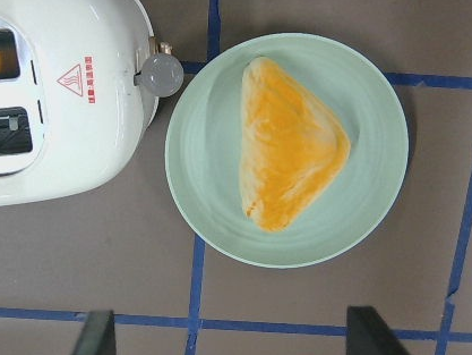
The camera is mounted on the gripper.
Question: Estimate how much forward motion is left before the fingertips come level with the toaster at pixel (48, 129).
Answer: About 14 cm.

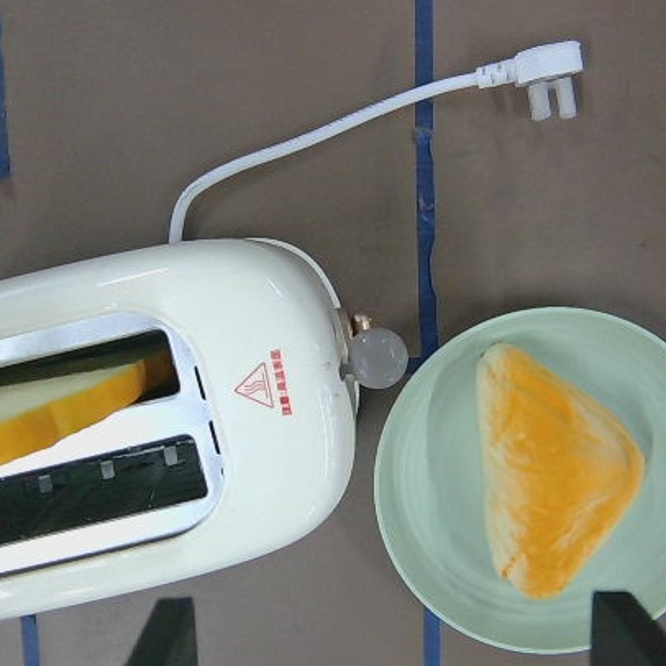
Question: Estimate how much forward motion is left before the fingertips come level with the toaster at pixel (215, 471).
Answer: About 14 cm.

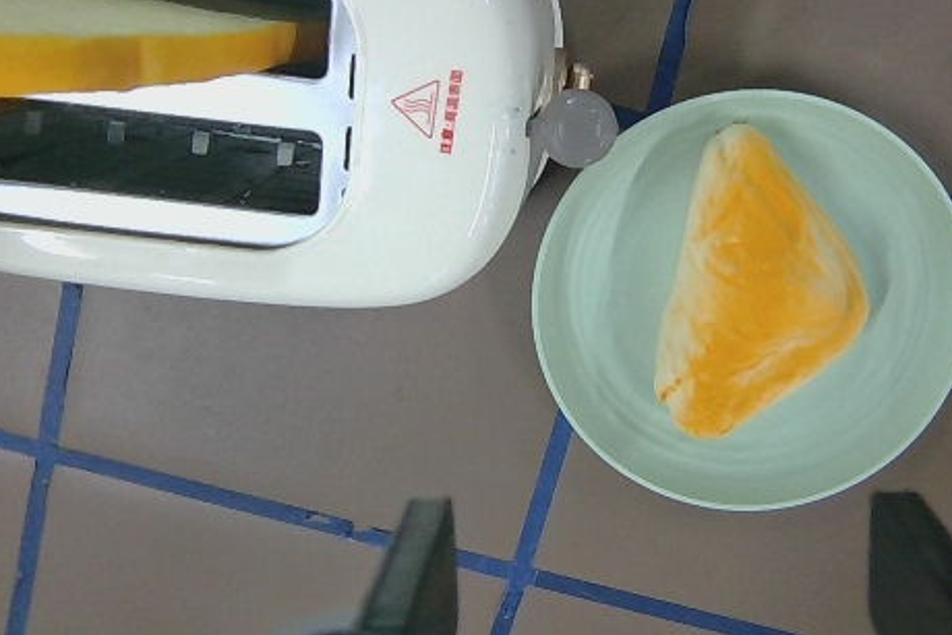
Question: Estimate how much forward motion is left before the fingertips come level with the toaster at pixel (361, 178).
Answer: About 14 cm.

